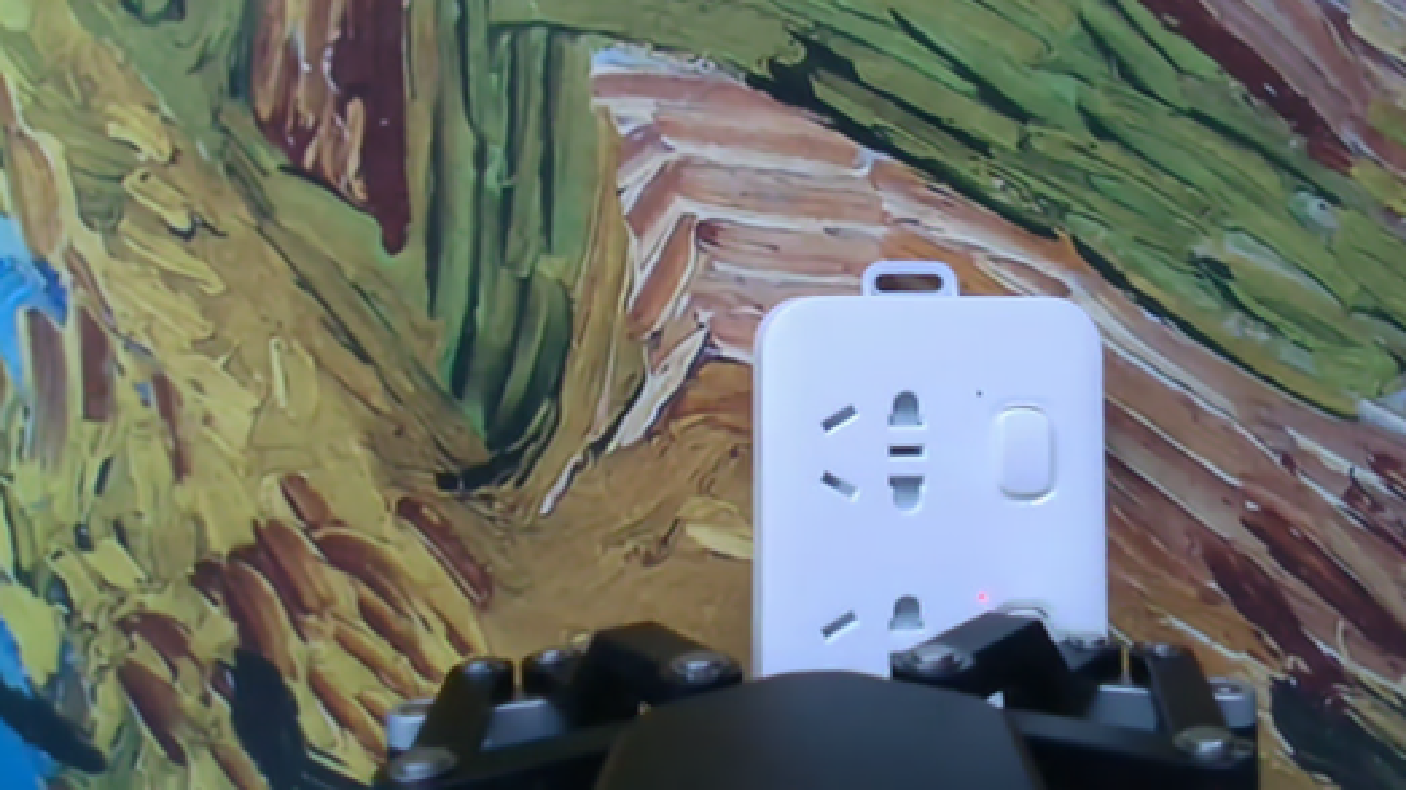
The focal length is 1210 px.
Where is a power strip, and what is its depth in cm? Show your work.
Pixel: (926, 385)
Edges: (756, 468), (1100, 468)
Size in the image = 1100 - 756 = 344 px
Real size ~ 7.2 cm
Depth = focal length * real size / size in the image = 1210 * 7.2 / 344 = 25.3 cm
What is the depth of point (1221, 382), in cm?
28.8
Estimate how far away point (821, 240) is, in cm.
27.6
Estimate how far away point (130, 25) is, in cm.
25.6
